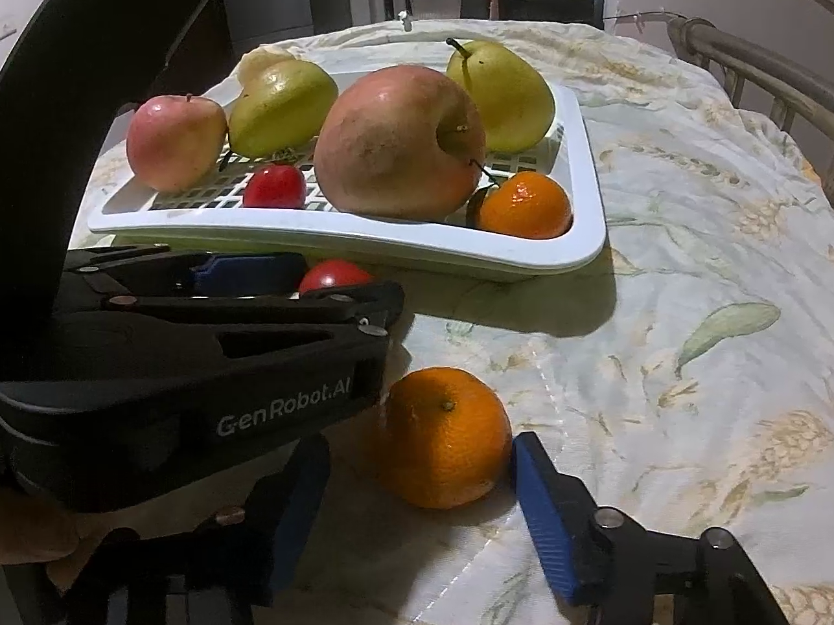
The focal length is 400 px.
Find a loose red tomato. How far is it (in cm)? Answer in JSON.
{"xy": [333, 278], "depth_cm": 14.0}
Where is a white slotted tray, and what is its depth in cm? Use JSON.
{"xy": [354, 238], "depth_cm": 14.7}
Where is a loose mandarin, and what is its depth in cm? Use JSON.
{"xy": [445, 435], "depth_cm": 9.9}
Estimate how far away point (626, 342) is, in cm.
14.8
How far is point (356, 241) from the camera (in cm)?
14.8
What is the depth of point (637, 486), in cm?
10.9
